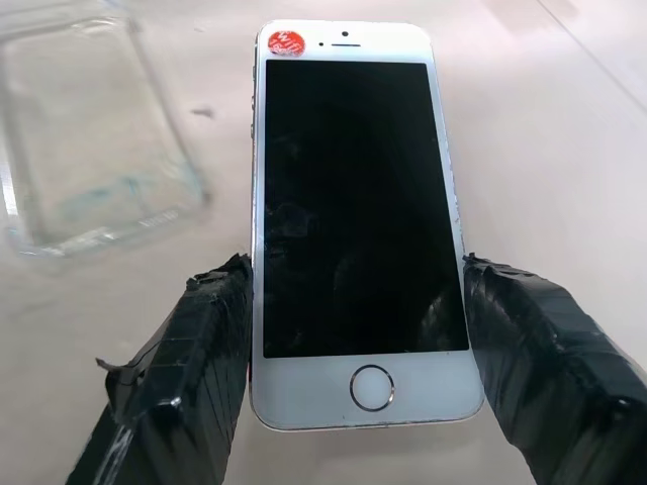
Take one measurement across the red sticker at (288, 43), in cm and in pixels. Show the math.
Physical size ≈ 1.1 cm
Edge pixels: (268, 43), (304, 43)
Size in the image = 304 - 268 = 36 px
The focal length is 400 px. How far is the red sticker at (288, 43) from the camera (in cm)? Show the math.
Distance = focal length * physical size / size in the image = 400 * 1.1 / 36 = 12.2 cm
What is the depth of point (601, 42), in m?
0.199
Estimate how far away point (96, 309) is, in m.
0.124
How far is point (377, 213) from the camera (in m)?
0.108
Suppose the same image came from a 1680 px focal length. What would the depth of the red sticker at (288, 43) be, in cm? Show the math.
Distance = focal length * physical size / size in the image = 1680 * 1.1 / 36 = 51.3 cm
